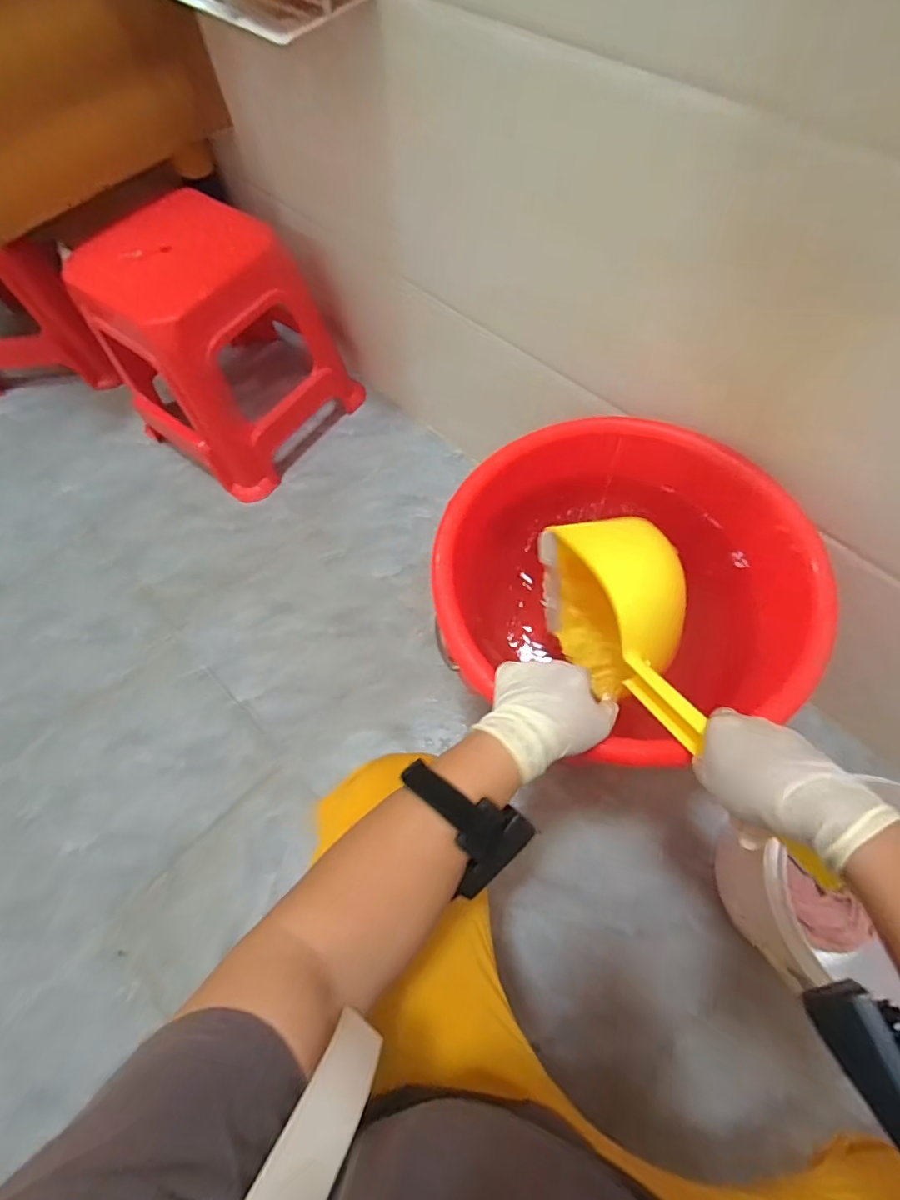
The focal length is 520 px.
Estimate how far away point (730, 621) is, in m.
0.470
